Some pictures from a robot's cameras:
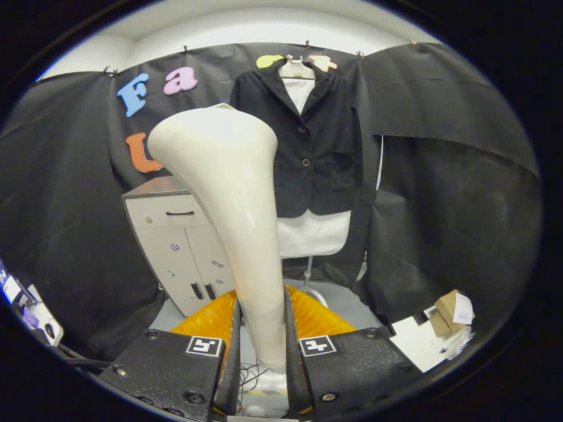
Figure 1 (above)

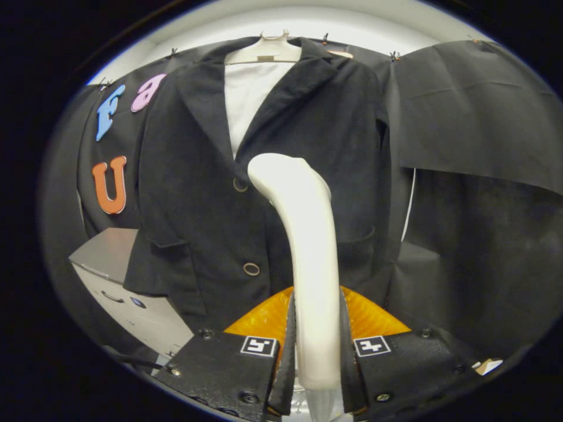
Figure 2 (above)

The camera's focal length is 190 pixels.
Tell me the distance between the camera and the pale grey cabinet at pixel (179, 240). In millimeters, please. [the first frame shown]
About 641 millimeters
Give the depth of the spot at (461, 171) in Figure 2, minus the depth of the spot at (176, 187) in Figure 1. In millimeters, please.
-247 millimeters
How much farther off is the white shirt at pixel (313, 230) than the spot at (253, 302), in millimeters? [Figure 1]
About 522 millimeters
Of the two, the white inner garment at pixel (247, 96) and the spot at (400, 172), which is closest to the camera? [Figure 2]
The white inner garment at pixel (247, 96)
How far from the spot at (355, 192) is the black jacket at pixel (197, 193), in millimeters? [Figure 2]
About 195 millimeters
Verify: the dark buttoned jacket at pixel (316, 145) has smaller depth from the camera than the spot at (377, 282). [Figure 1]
Yes
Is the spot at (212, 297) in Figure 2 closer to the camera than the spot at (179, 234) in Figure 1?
Yes
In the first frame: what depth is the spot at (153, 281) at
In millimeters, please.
About 1053 millimeters
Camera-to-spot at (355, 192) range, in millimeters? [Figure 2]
About 222 millimeters
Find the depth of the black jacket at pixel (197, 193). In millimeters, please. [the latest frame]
About 214 millimeters
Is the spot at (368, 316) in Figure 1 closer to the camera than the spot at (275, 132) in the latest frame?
No
